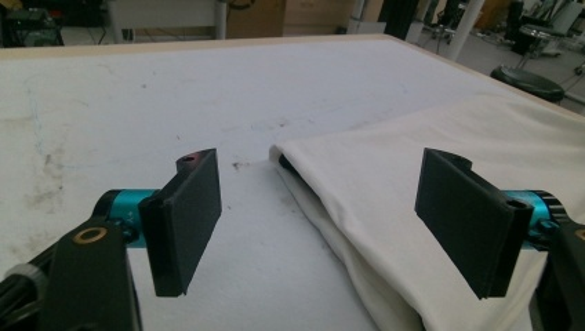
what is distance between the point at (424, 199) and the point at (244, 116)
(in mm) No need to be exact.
215

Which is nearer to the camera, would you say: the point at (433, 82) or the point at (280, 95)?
point at (280, 95)

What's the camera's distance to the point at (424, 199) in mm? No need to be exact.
106

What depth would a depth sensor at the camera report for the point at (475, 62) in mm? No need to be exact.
2676

